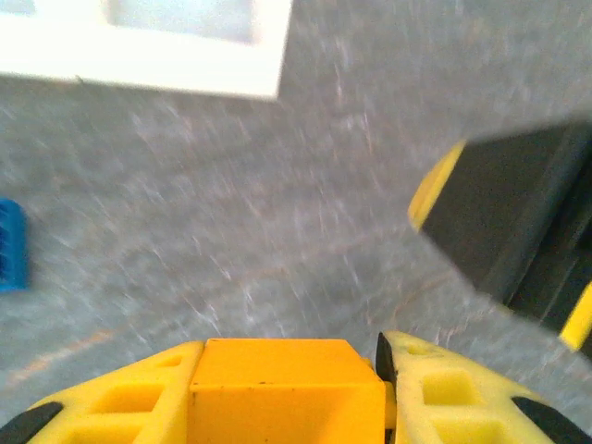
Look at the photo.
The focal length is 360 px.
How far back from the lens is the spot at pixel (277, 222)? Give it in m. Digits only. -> 0.252
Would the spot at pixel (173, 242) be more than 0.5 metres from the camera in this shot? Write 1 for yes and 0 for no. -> 0
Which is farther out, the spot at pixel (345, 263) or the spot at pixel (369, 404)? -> spot at pixel (345, 263)
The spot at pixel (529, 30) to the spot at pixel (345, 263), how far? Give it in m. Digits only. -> 0.324
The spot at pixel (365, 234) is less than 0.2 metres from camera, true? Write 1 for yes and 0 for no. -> 0
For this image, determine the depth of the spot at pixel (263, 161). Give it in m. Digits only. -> 0.260
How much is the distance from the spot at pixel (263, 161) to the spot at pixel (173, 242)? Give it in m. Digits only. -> 0.084
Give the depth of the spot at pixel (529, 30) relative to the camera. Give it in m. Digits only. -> 0.369
